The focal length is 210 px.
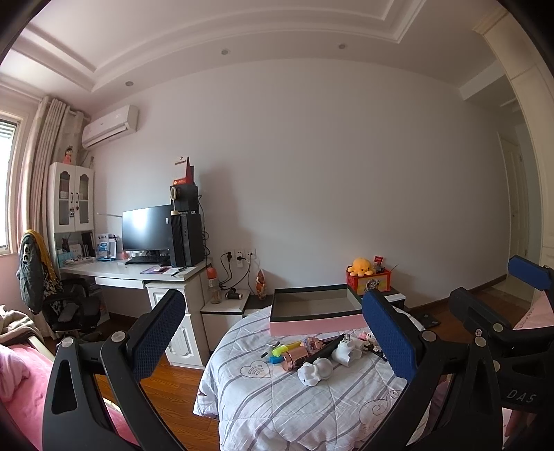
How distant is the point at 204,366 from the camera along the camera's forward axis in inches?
47.66

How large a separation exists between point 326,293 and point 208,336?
1.029 meters

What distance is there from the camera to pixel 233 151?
5.429 feet

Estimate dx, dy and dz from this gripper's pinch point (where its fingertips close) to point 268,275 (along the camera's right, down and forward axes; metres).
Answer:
(-0.030, 0.339, 1.534)

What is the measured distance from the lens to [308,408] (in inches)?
10.14

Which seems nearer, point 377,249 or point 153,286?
point 153,286

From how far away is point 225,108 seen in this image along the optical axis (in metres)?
1.650

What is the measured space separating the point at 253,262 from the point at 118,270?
107.3cm

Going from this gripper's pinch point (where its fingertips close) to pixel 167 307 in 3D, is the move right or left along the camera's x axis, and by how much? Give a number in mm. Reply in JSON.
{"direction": "left", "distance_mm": 50}

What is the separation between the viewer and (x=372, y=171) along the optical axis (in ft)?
5.277

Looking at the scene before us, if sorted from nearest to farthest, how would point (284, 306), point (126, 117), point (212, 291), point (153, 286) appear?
1. point (284, 306)
2. point (153, 286)
3. point (212, 291)
4. point (126, 117)

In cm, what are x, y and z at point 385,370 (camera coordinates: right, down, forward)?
(22.6, 28.3, 31.2)

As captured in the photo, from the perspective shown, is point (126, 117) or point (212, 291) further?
point (126, 117)

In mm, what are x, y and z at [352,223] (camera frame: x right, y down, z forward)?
(645, -41, 1626)

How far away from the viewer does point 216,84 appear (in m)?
1.648

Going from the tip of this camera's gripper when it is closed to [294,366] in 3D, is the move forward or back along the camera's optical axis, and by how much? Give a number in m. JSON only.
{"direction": "forward", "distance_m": 0.235}

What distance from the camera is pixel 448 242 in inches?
62.23

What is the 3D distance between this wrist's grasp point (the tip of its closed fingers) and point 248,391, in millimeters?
330

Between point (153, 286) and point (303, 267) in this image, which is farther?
point (303, 267)

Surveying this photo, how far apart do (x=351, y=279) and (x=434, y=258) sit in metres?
0.959

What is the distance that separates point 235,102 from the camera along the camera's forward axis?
164.5 centimetres

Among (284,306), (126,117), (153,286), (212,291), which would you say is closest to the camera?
(284,306)

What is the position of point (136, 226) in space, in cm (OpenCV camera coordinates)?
(-114.3, -1.9, 154.9)

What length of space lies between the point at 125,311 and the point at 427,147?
11.582 feet

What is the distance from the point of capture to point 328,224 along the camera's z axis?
1.634 meters

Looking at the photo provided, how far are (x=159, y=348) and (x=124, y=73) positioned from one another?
7.946 ft

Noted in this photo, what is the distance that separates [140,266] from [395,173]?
226.3 centimetres
